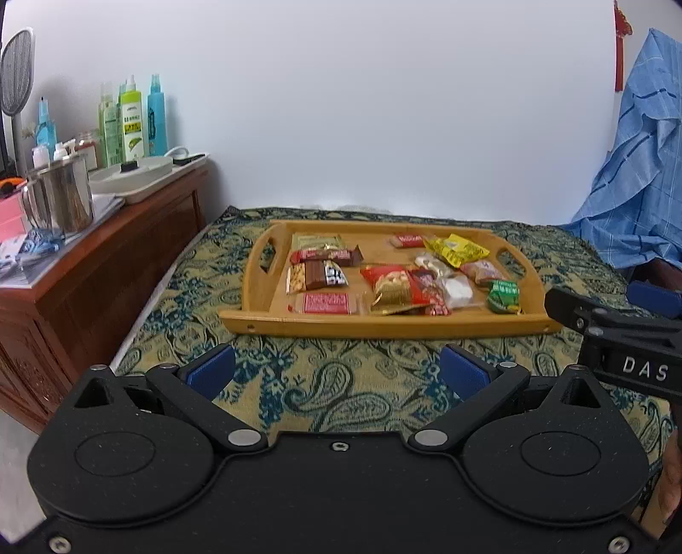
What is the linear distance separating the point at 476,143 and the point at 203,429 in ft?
2.388

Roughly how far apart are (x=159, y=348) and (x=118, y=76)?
0.689 meters

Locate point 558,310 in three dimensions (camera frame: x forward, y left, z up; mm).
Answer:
(145, -121, -23)

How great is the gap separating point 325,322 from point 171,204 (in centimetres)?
35.8

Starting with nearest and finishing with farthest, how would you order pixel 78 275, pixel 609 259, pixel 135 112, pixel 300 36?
pixel 78 275 < pixel 135 112 < pixel 300 36 < pixel 609 259

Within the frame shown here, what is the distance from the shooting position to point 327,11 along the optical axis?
48.9 centimetres

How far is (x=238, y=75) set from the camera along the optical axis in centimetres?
55.6

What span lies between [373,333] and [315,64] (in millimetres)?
546

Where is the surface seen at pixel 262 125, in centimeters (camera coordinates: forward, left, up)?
(61.5, 16.5, 30.5)

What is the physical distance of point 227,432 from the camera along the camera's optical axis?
0.060m

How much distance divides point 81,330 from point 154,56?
2.050 ft

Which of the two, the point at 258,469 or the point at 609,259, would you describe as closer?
the point at 258,469

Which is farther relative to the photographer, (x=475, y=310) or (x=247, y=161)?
(x=247, y=161)

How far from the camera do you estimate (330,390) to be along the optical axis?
0.253 meters

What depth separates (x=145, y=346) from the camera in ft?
0.973

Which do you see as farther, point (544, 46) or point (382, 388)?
point (544, 46)

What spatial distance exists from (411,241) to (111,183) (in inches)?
18.46

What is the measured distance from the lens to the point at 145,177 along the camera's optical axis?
0.410 metres

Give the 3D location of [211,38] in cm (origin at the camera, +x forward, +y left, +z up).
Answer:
(50.7, 27.6, 49.3)

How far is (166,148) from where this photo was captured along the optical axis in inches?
23.01

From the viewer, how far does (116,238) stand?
31.7 cm

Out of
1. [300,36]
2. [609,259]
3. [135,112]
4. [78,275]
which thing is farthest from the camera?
[609,259]

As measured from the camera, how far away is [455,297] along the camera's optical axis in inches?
13.02
